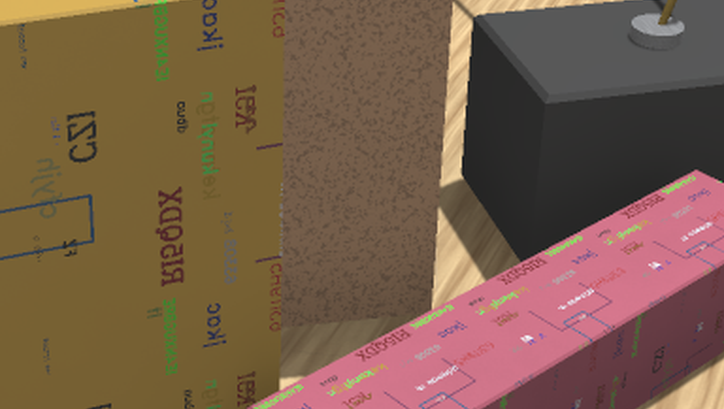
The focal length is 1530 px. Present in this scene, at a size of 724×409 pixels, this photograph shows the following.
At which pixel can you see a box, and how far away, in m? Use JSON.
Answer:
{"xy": [511, 376], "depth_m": 0.423}

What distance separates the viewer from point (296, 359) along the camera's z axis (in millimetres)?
490

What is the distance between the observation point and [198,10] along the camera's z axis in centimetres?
35.0

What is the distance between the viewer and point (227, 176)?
0.376 metres

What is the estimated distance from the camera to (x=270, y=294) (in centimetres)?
40.1

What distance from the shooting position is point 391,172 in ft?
1.581

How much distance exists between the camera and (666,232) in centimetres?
48.9

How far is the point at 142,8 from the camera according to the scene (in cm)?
34.4
